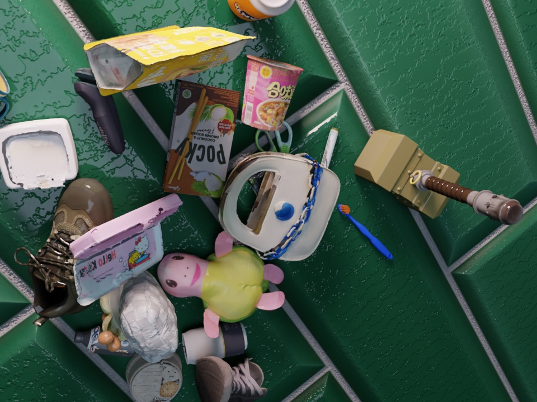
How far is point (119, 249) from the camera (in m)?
0.776
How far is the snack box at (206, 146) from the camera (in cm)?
87.6
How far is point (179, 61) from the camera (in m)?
0.677
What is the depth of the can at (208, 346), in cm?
96.6
